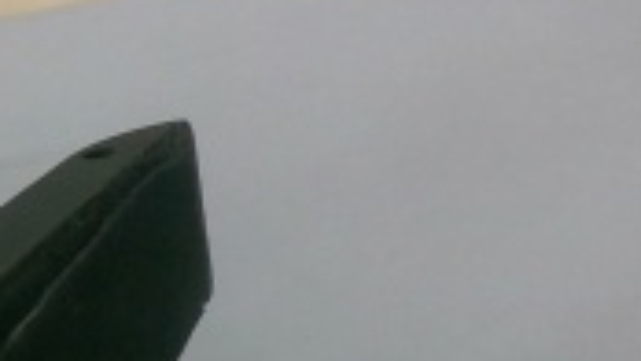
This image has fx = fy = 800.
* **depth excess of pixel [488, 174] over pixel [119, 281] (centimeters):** 22
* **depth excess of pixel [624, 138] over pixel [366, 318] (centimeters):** 7
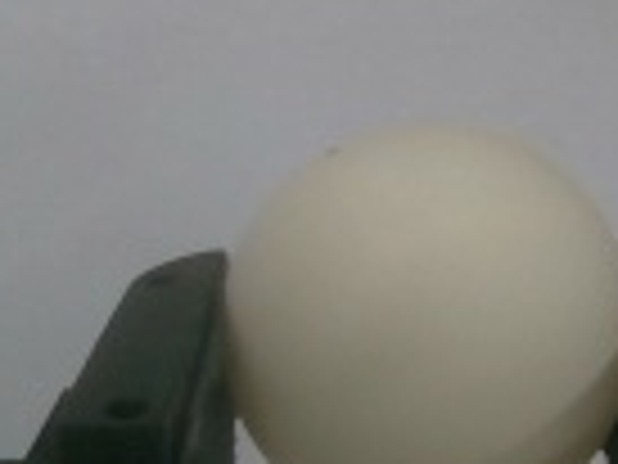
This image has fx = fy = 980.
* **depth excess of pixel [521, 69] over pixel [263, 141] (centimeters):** 3
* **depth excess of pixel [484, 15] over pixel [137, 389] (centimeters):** 18
